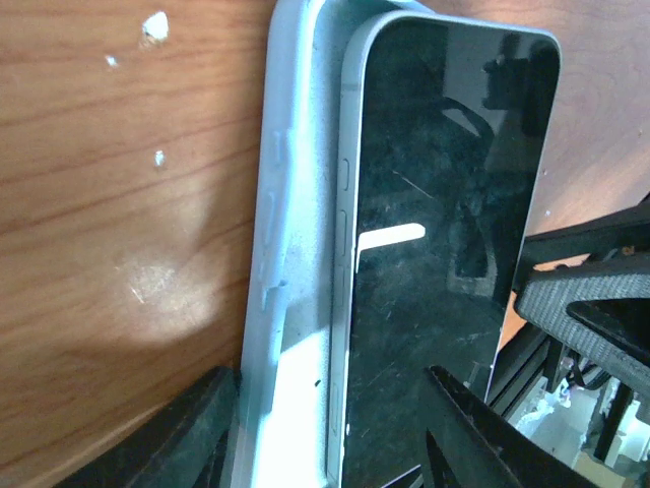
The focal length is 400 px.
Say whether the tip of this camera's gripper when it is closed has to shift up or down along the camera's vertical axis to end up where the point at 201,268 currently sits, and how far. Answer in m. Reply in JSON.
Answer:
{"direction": "up", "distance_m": 0.030}

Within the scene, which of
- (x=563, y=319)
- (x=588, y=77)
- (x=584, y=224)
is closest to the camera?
(x=563, y=319)

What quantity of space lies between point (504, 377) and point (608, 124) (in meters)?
0.187

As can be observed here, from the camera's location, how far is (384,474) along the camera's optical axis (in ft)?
0.443

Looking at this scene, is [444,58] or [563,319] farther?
[563,319]

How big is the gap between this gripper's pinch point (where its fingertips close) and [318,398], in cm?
2.1

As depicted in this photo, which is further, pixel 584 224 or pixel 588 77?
pixel 588 77

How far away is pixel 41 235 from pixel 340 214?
5.8cm

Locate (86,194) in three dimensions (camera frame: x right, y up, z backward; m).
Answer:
(-0.038, 0.008, -0.064)

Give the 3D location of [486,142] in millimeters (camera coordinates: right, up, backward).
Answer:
(46, 28, -110)

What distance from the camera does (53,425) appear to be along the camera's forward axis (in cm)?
7.1

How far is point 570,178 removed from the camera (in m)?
0.242

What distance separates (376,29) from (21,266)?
7.5 centimetres

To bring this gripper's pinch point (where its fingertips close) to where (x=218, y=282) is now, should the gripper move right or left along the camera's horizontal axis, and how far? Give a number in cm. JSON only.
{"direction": "left", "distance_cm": 2.4}

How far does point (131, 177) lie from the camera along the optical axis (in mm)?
68

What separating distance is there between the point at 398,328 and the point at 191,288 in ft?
0.194

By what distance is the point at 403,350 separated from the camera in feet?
0.385

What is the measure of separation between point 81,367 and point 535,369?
33.1cm

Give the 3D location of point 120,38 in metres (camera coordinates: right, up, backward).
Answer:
(-0.031, 0.032, -0.061)

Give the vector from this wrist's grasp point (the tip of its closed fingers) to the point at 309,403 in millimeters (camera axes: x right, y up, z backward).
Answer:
(-5, -10, -17)

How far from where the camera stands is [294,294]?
0.315 ft

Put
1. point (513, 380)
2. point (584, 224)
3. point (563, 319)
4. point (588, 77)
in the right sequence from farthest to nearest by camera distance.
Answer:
point (513, 380) → point (588, 77) → point (584, 224) → point (563, 319)

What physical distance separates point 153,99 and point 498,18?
0.123 m

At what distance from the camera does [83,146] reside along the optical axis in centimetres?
6.2

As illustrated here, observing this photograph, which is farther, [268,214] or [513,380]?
[513,380]

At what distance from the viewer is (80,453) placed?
76mm

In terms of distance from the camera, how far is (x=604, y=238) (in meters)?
0.151
